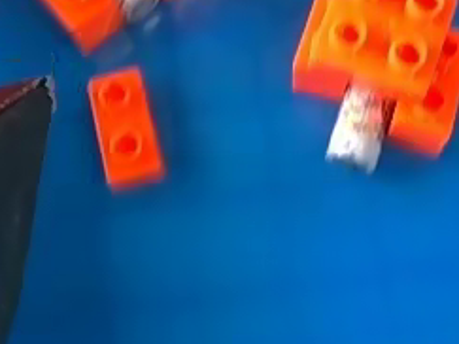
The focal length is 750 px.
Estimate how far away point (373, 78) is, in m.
0.183
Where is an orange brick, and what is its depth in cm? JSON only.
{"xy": [125, 127], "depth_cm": 20.1}
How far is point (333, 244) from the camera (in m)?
0.197
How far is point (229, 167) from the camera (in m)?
0.206
